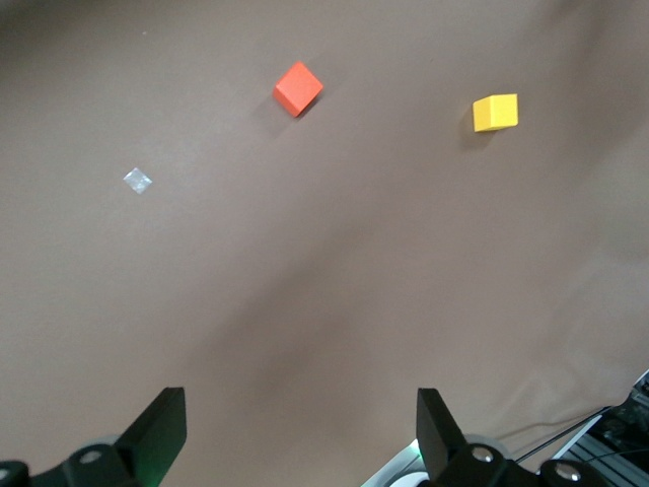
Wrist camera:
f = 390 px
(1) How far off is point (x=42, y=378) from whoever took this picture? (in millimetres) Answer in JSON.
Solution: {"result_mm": 553}
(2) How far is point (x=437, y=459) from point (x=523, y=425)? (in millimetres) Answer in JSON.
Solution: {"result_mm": 804}
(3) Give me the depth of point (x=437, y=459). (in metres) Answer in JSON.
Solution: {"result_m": 0.120}
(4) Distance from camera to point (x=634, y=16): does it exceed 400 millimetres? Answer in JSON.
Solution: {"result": true}
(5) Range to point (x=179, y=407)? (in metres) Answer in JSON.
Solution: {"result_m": 0.146}
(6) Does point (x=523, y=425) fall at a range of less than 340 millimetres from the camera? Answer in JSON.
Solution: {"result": false}
